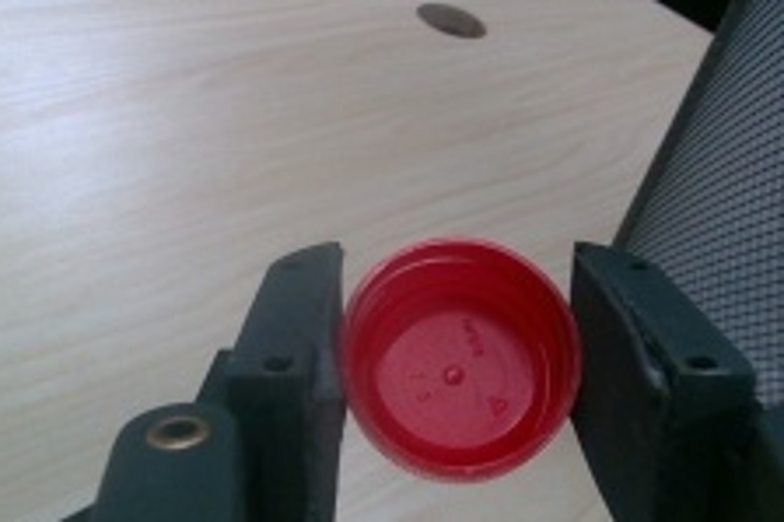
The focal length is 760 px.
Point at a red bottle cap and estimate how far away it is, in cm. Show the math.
Pixel: (460, 345)
Endpoints: (460, 239), (460, 478)
Apparent size = 478 − 239 = 239 px
True size ≈ 2.9 cm
Depth = focal length × true size ÷ apparent size = 760 × 2.9 ÷ 239 = 9.2 cm
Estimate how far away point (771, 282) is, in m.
0.209
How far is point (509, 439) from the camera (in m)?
0.091
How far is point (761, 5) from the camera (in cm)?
21.2
